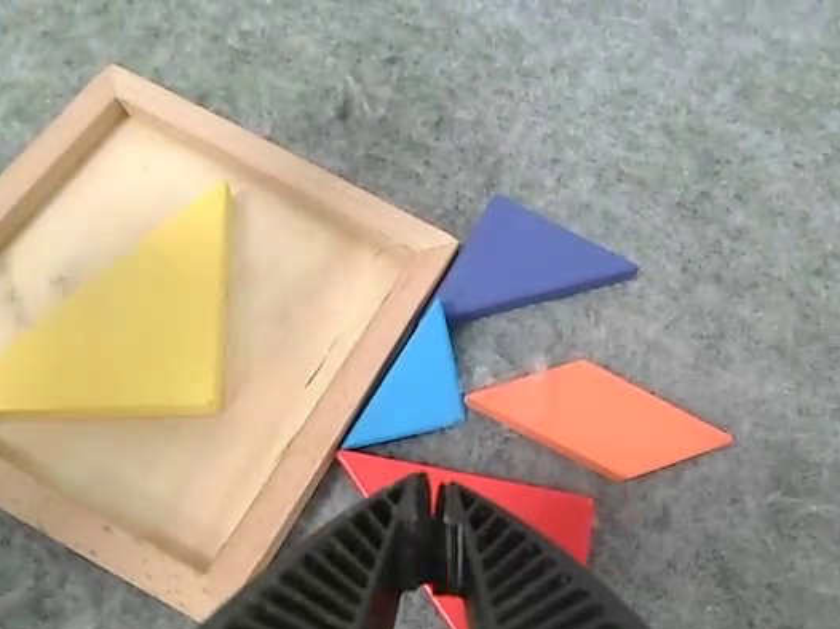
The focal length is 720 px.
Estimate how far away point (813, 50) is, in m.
0.261
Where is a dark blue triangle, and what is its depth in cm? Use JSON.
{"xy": [527, 256], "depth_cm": 21.1}
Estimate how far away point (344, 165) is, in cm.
22.5
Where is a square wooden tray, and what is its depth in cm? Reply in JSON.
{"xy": [278, 176], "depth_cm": 21.5}
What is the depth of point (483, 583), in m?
0.102
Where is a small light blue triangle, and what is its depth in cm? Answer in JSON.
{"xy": [414, 391], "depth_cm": 19.2}
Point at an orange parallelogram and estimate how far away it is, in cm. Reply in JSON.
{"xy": [599, 417], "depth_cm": 19.5}
